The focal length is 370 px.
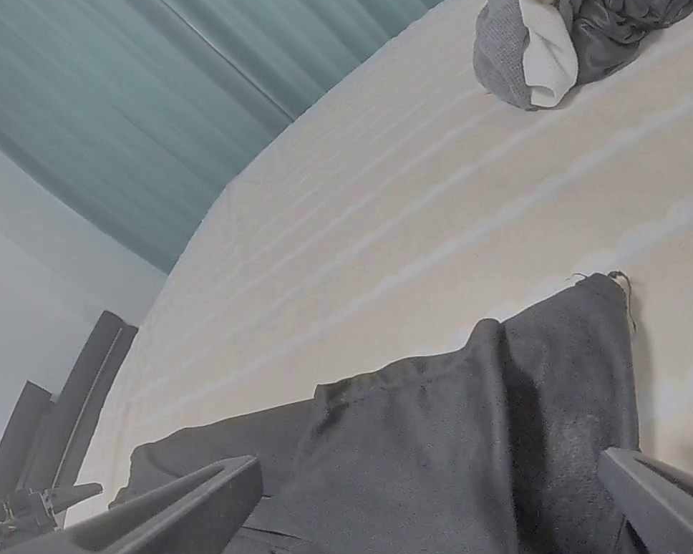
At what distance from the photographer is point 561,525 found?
101mm

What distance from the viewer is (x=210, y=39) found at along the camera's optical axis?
1475 mm

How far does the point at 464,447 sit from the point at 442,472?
15 mm

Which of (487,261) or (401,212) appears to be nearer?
(487,261)

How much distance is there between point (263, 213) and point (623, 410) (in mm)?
723

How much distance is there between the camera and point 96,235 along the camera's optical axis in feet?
7.88

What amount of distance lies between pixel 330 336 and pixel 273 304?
0.482 feet

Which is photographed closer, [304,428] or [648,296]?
[648,296]

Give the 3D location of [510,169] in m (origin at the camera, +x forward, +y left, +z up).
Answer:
(0.253, -0.121, 0.081)

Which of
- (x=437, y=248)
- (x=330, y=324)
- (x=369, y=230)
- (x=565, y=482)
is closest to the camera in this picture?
(x=565, y=482)

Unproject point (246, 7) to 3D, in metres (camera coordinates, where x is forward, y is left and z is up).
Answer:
(1.362, 0.462, 1.115)

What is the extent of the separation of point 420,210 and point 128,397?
2.631 ft

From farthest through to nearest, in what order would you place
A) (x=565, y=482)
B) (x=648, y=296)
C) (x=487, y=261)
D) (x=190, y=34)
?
(x=190, y=34) > (x=487, y=261) > (x=648, y=296) > (x=565, y=482)

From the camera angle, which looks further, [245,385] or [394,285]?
[245,385]

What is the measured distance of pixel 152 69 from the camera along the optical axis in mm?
1599

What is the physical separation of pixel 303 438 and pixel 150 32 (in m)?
1.94

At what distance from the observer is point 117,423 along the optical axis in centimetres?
74.1

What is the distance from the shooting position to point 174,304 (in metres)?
0.93

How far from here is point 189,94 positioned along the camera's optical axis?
66.44 inches

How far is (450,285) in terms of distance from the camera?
0.23 meters

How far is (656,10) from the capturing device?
0.649 ft

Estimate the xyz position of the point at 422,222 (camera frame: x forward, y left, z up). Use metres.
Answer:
(0.300, -0.062, 0.045)

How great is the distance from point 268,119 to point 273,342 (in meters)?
1.63
